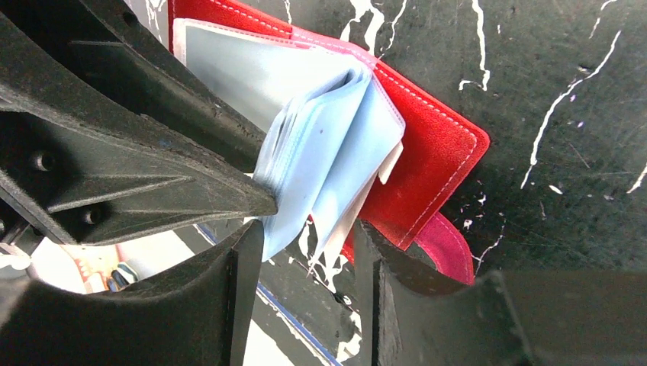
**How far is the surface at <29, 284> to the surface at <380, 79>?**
About 5.4 in apart.

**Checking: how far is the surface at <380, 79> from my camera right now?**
The surface at <380, 79> sits about 5.7 in away.

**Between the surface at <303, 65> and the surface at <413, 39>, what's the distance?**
Approximately 2.1 in.

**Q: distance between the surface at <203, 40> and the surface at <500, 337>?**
Estimated: 6.2 in.

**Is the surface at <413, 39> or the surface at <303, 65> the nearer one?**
The surface at <413, 39> is closer to the camera.

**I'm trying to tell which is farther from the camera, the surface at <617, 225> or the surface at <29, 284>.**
That's the surface at <617, 225>.

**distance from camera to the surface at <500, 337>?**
Roughly 1.3 in from the viewpoint.

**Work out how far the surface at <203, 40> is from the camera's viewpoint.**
5.8 in, roughly.

